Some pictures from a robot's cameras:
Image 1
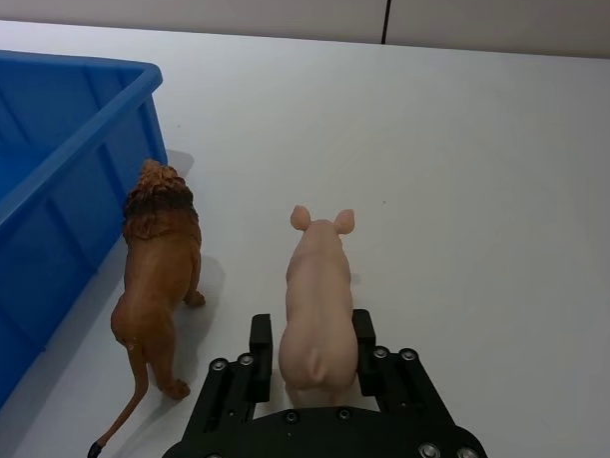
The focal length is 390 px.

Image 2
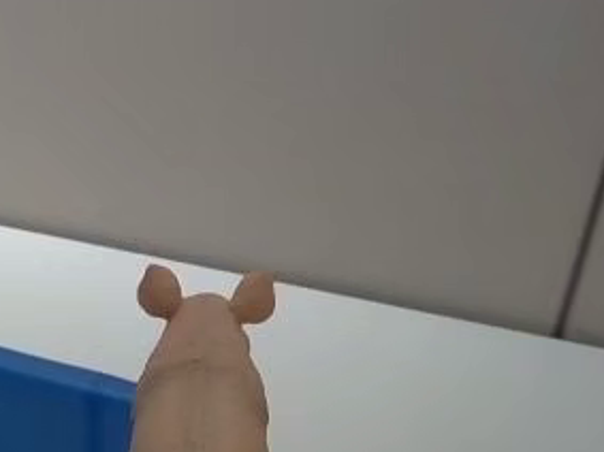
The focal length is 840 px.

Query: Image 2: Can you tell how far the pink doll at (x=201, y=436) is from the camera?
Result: 149 millimetres
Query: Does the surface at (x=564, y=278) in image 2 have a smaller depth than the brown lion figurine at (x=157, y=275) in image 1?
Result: no
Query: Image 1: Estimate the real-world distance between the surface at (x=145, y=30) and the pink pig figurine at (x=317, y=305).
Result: 476 millimetres
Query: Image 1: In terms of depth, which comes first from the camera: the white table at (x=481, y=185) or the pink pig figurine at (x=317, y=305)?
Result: the pink pig figurine
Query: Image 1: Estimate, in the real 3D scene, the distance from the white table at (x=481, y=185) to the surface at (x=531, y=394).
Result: 150 millimetres
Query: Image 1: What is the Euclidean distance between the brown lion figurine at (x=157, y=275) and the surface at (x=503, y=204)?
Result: 227 millimetres
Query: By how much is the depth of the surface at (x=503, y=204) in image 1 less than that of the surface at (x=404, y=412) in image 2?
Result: 194 millimetres
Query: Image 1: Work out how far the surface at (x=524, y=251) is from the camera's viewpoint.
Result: 238 millimetres
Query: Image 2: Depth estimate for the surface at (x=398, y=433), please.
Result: 446 millimetres
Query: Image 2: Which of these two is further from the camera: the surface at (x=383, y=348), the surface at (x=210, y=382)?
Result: the surface at (x=383, y=348)
